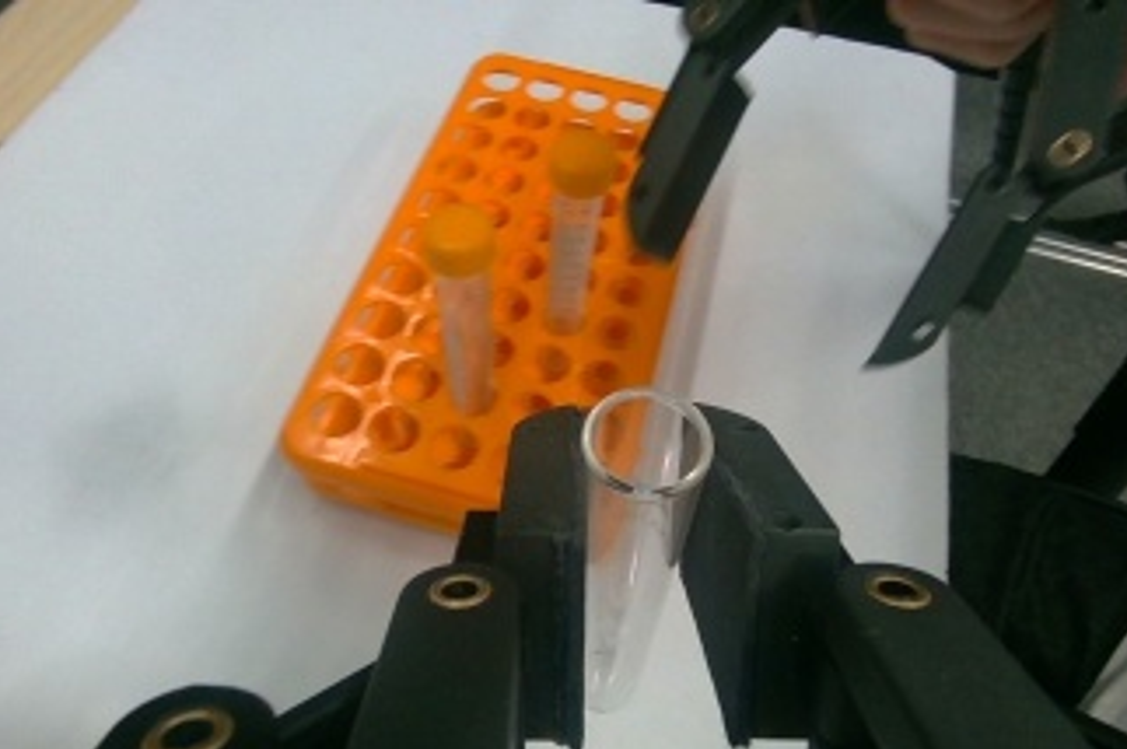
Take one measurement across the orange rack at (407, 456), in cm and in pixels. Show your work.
Physical size ≈ 12.8 cm
Edge pixels: (385, 235), (653, 379)
Apparent size = √((653 − 385)² + (379 − 235)²) = 304 px
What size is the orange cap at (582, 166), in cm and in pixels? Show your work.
Physical size ≈ 2.2 cm
Edge pixels: (582, 127), (582, 197)
Apparent size = 197 − 127 = 70 px
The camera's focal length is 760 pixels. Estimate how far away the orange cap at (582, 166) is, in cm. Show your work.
Distance from the camera = focal length × physical size ÷ apparent size = 760 × 2.2 ÷ 70 = 23.9 cm
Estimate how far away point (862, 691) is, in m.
0.06
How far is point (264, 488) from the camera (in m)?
0.31
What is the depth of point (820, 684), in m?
0.07
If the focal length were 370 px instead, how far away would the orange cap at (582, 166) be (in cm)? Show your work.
Distance from the camera = focal length × physical size ÷ apparent size = 370 × 2.2 ÷ 70 = 11.6 cm
